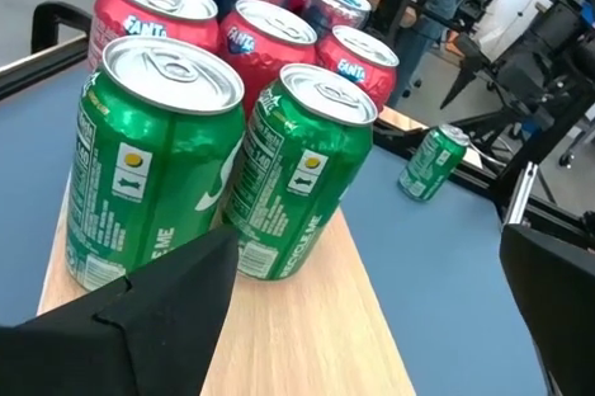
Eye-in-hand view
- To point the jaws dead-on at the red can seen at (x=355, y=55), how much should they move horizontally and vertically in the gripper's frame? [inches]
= right 0.2, then up 1.4
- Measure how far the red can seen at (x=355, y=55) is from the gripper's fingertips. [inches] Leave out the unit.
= 7.8
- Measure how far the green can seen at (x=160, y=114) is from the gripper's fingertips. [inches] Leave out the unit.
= 3.8
